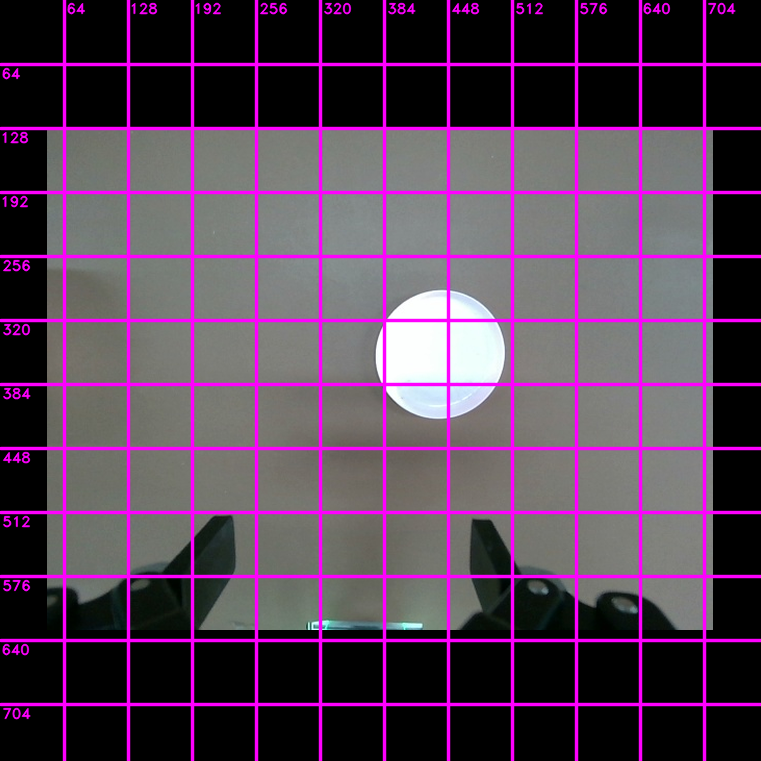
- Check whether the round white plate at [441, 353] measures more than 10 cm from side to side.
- Yes.
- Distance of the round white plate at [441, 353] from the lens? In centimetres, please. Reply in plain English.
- I'd estimate 59.2 cm.
